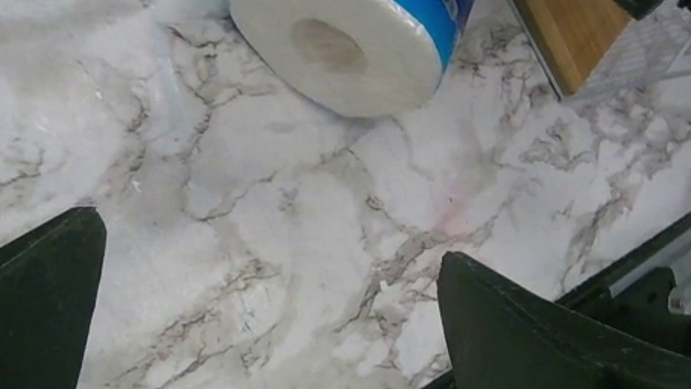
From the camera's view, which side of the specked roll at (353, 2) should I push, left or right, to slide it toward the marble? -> Right.
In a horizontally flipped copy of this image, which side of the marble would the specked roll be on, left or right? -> Left.
